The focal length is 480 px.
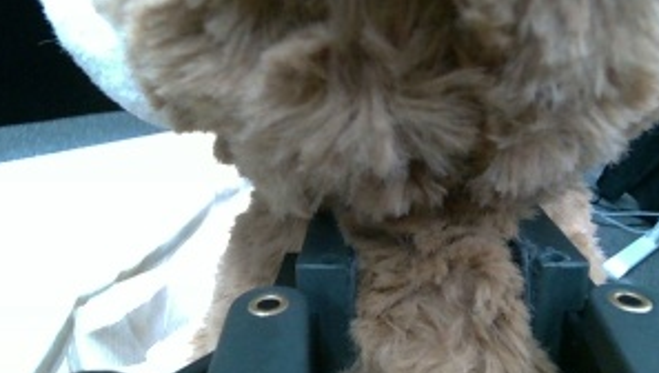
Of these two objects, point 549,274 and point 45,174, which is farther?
point 45,174

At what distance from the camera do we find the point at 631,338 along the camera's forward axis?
5.6cm

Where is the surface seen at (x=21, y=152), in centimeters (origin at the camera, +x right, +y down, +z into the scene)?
(-72.4, -8.1, 122.0)

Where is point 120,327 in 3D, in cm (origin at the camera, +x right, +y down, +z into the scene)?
(-15.7, 10.7, 38.3)

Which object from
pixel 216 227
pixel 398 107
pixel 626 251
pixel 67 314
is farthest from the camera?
pixel 626 251

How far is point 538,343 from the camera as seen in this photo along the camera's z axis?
0.07 metres

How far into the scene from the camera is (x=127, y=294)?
0.41 metres

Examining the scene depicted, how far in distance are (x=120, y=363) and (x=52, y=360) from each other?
0.145 feet

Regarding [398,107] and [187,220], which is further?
[187,220]

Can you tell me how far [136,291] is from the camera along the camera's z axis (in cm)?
41.0

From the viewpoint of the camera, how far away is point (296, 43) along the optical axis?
6.6 cm

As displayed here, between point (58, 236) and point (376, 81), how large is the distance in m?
0.45

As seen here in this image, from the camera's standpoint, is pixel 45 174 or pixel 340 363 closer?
pixel 340 363

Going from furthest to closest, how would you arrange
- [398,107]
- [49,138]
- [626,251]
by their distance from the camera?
[626,251] > [49,138] > [398,107]

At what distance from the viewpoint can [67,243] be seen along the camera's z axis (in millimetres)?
439

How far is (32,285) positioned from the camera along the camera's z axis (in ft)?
1.31

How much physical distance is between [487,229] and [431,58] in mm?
34

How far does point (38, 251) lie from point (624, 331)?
1.520ft

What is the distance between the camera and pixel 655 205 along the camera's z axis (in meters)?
1.75

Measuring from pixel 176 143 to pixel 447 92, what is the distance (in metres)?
0.55

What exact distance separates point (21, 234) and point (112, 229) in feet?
0.23

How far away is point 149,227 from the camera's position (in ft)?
1.54

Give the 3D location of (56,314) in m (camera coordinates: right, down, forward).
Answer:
(-0.204, 0.096, 0.384)
